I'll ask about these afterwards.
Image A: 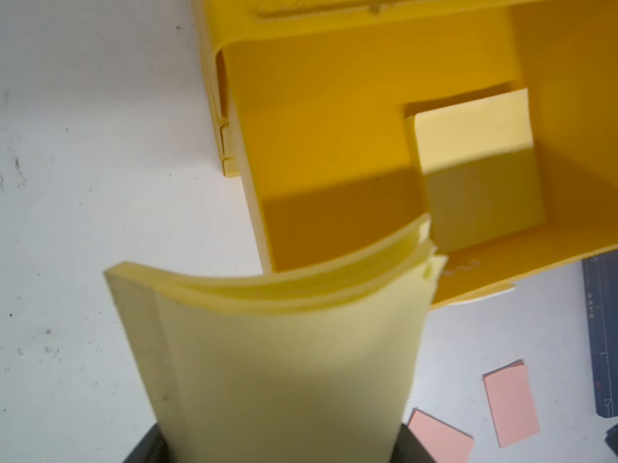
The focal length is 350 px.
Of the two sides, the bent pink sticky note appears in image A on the right.
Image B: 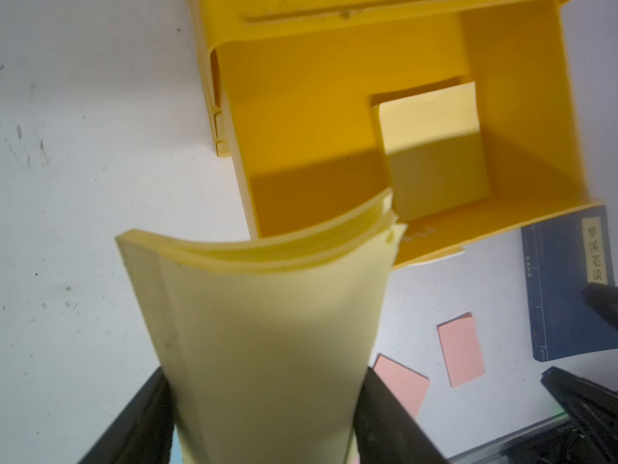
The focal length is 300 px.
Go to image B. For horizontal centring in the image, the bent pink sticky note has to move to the left.
